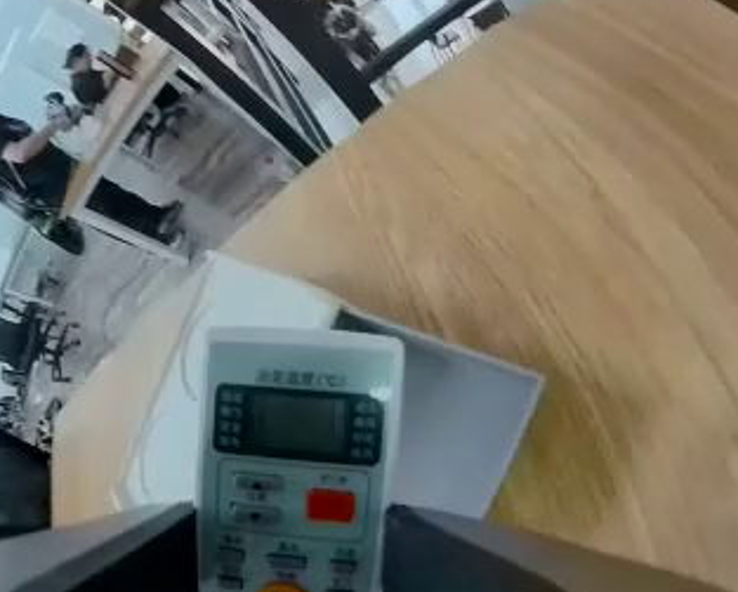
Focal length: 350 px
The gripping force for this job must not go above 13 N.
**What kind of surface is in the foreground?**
It is a light brown wooden tabletop.

**What's the spatial distance between the white remote control near (295, 520) and the surface at (159, 67) (inches)?**
I'd say 62.0 in.

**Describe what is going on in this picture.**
A gripper holds a white remote control with a small screen and a red button above a wooden tabletop. A white box-like object sits on the table behind the remote. In the background, people are seated at a desk in a room with office chairs.

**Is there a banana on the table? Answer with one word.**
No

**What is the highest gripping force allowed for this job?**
13 N

**If you measured from the camera, would the surface at (5, 326) or the surface at (159, 67) be closer?**
Looks like the surface at (159, 67).

**i need the depth for the white remote control near (295, 520)
[inches]**
Its depth is about 2.9 in.

**nearer the camera? the surface at (81, 520) or the surface at (194, 170)**
The surface at (81, 520) is the nearer one.

